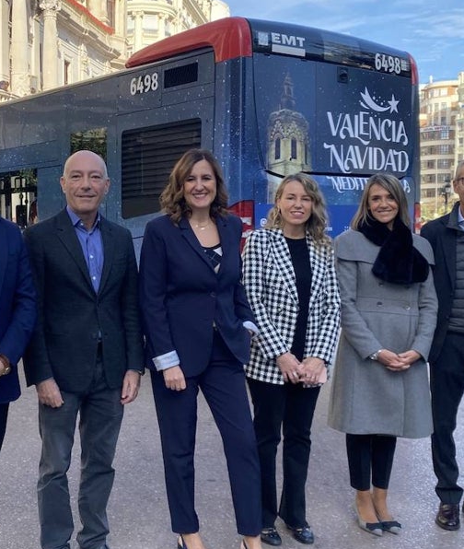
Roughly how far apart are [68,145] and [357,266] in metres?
6.07

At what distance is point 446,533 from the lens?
151 inches

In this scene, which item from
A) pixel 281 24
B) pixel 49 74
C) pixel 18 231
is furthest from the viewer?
pixel 49 74

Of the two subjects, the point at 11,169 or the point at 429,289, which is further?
the point at 11,169

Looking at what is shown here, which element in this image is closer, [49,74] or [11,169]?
[11,169]

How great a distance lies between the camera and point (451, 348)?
400 centimetres

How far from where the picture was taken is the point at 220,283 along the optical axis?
3351mm

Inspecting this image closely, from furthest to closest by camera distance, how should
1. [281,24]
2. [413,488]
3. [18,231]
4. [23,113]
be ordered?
[23,113], [281,24], [413,488], [18,231]

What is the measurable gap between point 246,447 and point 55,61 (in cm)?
4356

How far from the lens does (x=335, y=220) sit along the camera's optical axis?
25.4 ft

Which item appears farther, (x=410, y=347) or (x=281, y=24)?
(x=281, y=24)

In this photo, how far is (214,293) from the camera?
11.0 feet

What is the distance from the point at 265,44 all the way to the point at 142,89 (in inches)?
61.6

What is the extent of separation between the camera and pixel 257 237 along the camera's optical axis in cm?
363

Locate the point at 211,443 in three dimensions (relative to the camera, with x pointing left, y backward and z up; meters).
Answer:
(0.15, -5.29, -1.24)

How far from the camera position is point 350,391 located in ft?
12.6

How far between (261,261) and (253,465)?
982mm

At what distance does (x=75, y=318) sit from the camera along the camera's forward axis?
320 centimetres

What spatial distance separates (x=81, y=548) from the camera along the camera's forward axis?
3.35 metres

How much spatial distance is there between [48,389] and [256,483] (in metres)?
1.06

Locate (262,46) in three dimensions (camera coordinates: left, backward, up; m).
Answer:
(-0.30, -7.09, 2.23)

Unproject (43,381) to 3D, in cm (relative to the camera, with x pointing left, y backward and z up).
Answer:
(83, -313, -47)

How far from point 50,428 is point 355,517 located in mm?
1816
